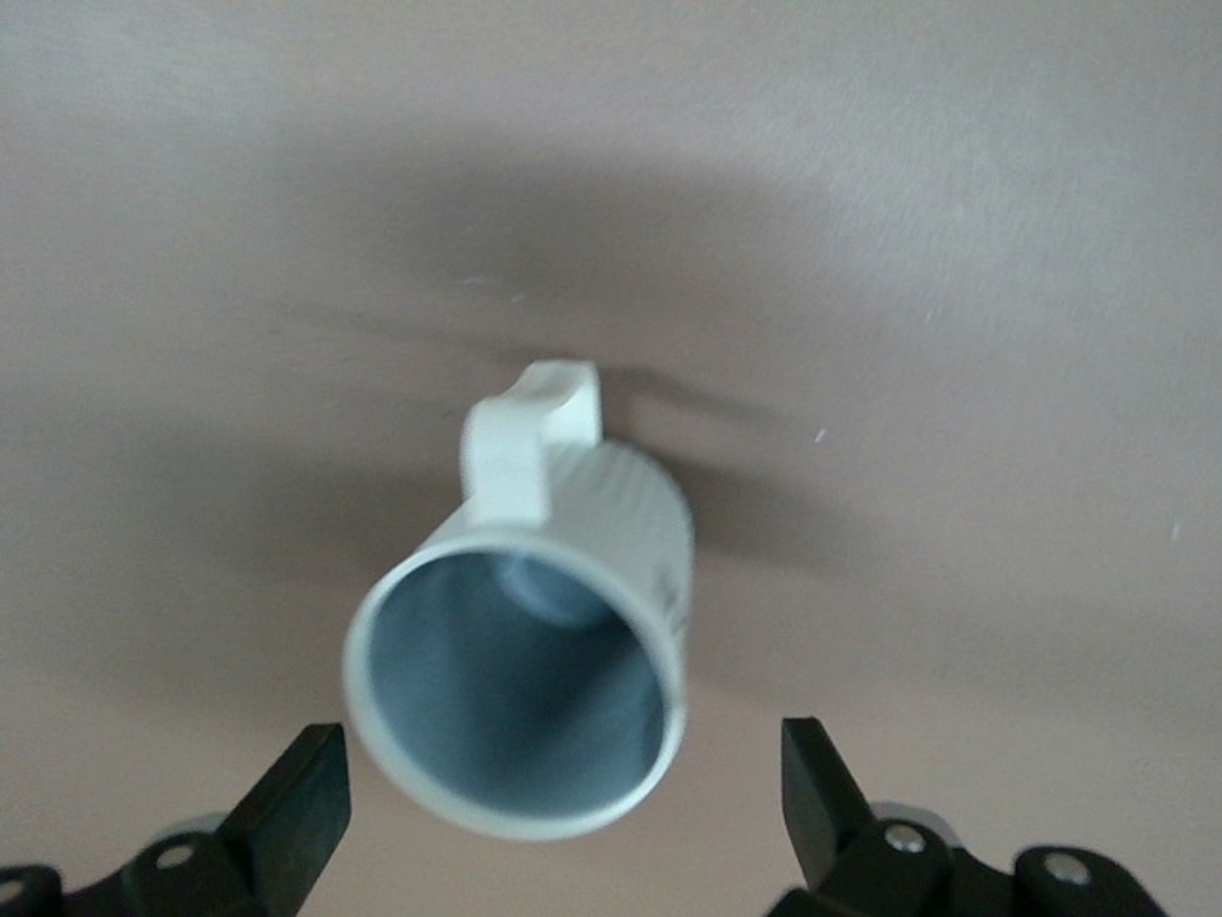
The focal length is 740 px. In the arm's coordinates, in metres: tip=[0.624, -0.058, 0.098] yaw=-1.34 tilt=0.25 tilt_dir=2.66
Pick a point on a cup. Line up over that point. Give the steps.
Cup: pixel (516, 654)
Going straight down, the gripper lands at: (632, 539)
Error right in the picture ~ -0.035 m
Error up in the picture ~ -0.029 m
Picture right, in the arm's axes = (cos(yaw), sin(yaw)) = (cos(-1.34), sin(-1.34)) = (0.229, -0.973)
Picture up, in the arm's axes = (-sin(yaw), cos(yaw)) = (0.973, 0.229)
Move = error right * picture right + error up * picture up = -0.035 * (0.229, -0.973) + (-0.029) * (0.973, 0.229) = (-0.036, 0.027) m
Target = tip + move = (0.624, -0.058) + (-0.036, 0.027) = (0.588, -0.031) m
Length of the move = sqrt((-0.036)**2 + 0.027**2) = 0.045 m
Lined up to begin with (within 0.02 m)? 0.045 >= 0.02, so no
